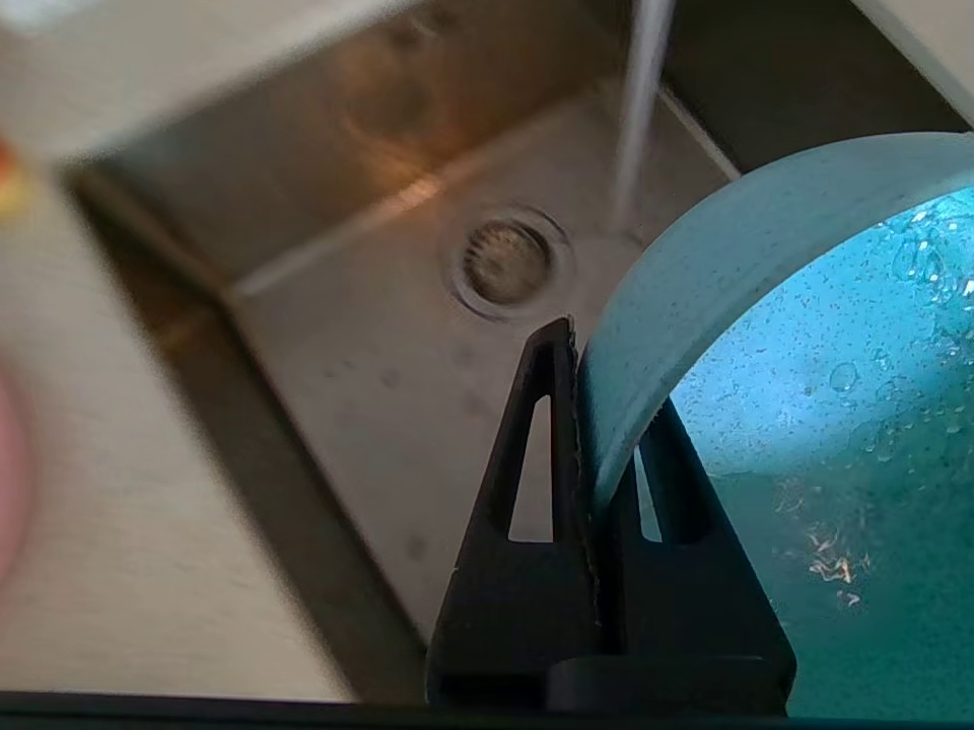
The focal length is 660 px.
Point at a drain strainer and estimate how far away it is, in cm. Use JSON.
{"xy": [509, 265], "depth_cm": 60.8}
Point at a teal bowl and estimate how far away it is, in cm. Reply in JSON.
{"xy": [884, 317], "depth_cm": 14.1}
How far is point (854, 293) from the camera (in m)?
0.140
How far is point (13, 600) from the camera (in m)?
0.317
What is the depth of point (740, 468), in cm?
15.4
